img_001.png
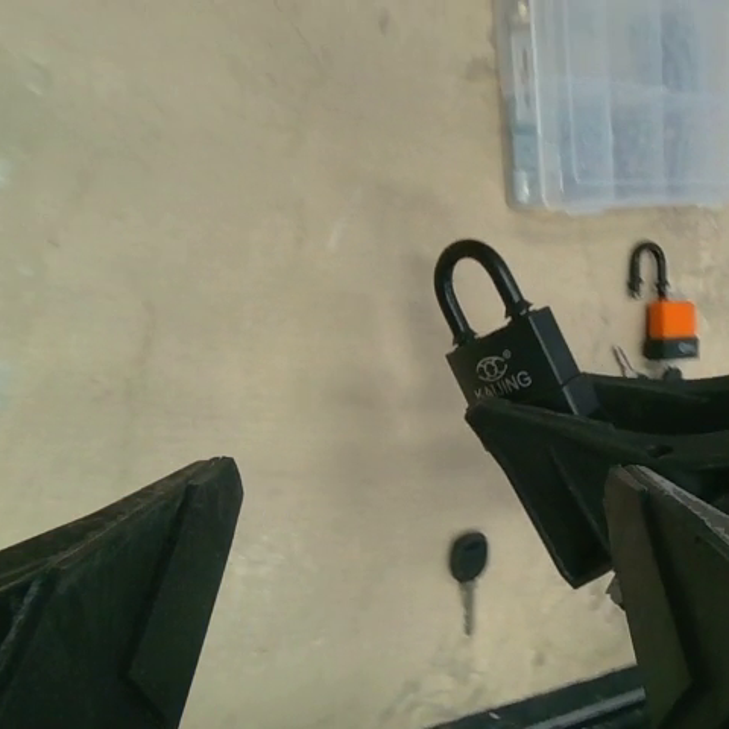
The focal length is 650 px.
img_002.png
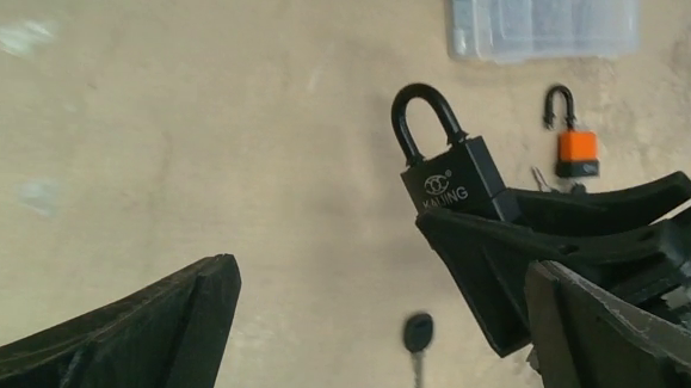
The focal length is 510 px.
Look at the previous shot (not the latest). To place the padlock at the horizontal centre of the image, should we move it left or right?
Left

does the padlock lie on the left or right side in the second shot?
Right

